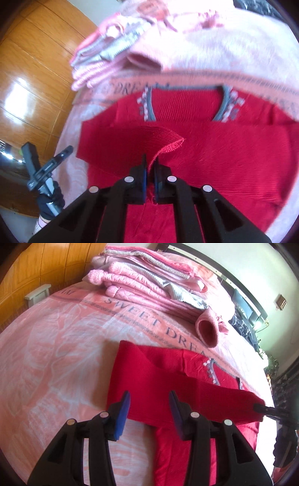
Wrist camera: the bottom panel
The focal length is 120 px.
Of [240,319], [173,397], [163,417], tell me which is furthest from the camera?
[240,319]

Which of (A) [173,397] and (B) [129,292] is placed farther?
(B) [129,292]

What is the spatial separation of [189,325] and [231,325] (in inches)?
35.58

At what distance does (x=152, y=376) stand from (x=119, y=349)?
0.236ft

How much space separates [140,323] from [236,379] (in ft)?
1.254

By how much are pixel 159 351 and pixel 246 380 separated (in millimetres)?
472

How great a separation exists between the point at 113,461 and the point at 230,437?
14.3 centimetres

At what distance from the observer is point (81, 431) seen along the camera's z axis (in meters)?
0.063

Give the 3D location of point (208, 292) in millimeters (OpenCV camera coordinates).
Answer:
(359, -450, 528)

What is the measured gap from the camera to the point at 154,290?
30.9 cm

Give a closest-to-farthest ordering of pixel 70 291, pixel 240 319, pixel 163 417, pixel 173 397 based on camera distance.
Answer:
pixel 173 397 < pixel 163 417 < pixel 70 291 < pixel 240 319

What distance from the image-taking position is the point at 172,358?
0.835ft

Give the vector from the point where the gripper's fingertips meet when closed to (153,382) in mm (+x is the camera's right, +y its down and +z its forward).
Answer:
(5, -7, 57)

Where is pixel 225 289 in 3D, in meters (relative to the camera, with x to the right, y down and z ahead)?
(1.008, -1.012, 1.017)

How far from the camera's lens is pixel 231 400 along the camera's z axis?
19.7 centimetres

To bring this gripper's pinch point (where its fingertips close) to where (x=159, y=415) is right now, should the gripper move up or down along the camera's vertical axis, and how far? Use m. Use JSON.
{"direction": "down", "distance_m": 0.038}

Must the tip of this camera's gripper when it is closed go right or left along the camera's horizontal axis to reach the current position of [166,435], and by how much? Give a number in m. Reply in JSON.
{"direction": "right", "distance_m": 0.026}

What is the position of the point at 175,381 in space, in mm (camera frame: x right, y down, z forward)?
(46, 27, 202)

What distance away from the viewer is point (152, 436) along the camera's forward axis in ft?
0.499

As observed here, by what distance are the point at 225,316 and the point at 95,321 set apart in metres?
0.888

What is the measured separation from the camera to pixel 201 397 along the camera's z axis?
19.3 centimetres

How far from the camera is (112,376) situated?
0.549 ft

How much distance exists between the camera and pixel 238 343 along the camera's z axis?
0.645m

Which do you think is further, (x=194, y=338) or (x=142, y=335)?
(x=194, y=338)

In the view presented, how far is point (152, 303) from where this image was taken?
0.349 metres

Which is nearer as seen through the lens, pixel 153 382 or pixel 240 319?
pixel 153 382

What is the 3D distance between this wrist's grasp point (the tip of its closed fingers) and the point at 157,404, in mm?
47
